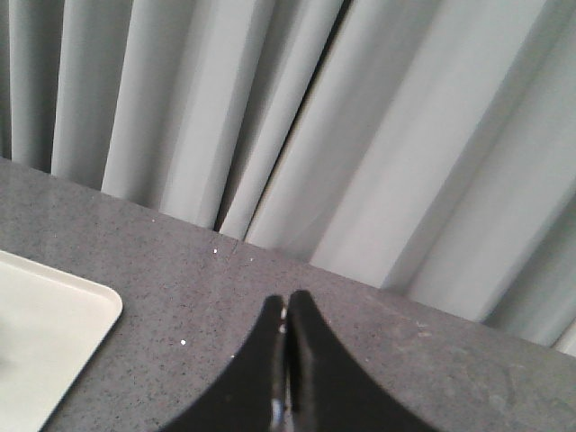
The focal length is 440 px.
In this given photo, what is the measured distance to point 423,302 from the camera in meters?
0.75

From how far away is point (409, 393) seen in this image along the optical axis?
1.782 ft

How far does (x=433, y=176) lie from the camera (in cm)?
62.7

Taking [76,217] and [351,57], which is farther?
[76,217]

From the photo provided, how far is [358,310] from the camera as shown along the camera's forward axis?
65.3cm

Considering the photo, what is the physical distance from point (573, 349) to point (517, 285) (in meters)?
0.14

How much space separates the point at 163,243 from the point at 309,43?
13.44 inches

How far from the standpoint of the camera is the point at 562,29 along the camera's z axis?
55.6 cm

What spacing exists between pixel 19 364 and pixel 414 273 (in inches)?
22.14

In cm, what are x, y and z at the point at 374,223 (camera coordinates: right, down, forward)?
(14.0, 2.8, 68.9)

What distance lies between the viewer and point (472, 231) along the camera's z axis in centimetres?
68.7

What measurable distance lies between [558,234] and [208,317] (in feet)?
1.74

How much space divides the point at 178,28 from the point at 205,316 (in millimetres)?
385

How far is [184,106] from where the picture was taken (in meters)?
0.65

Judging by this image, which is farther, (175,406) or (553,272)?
(553,272)

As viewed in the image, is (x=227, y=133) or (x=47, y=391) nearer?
(x=47, y=391)

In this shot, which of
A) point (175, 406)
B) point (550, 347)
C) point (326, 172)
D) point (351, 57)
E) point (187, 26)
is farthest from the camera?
point (550, 347)

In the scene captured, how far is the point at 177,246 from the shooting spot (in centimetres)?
64.7

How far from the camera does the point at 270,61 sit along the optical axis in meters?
0.60

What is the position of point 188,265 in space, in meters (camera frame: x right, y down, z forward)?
(-0.134, 0.084, 0.617)

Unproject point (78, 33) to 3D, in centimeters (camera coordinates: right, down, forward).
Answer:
(-28.2, -23.5, 61.1)

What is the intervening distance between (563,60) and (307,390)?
647mm

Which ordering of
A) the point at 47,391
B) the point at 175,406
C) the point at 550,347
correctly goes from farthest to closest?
1. the point at 550,347
2. the point at 175,406
3. the point at 47,391
